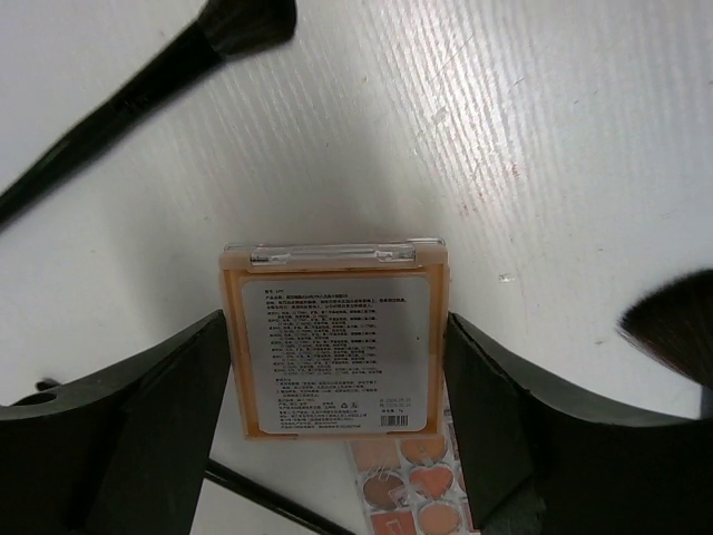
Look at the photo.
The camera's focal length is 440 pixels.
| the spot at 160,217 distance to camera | 0.169 metres |
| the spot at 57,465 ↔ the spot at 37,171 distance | 0.145 metres |
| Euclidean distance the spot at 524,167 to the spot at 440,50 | 0.049 metres |
